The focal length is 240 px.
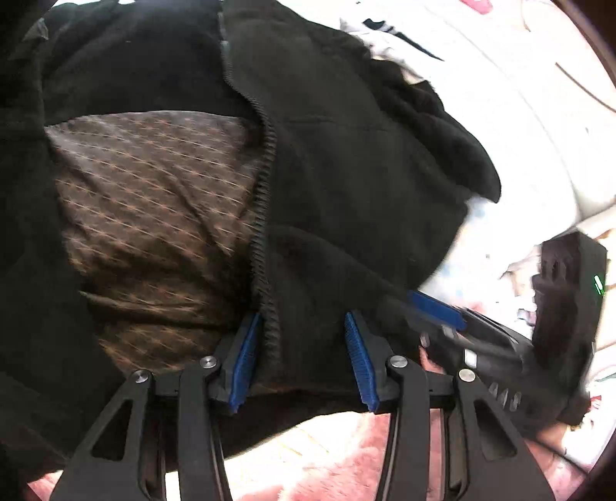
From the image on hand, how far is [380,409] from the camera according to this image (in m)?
0.07

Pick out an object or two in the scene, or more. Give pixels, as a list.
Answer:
- black fleece jacket [347, 162]

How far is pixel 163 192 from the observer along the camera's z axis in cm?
10.6

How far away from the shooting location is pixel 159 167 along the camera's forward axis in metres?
0.11

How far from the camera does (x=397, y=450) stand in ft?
0.14

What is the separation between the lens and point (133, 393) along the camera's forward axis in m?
0.05

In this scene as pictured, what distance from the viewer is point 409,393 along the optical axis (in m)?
0.06

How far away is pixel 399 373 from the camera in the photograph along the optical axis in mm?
72

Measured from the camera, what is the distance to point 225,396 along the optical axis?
0.07 metres
